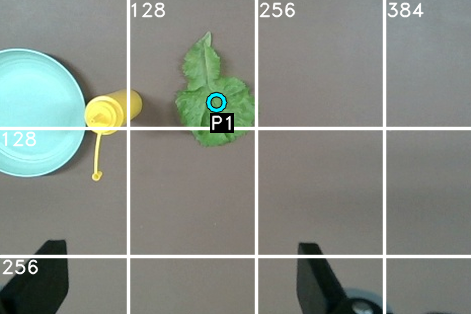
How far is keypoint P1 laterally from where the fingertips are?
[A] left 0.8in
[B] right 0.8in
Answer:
[B]
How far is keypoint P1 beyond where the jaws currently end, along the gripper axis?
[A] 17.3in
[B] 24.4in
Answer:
[A]
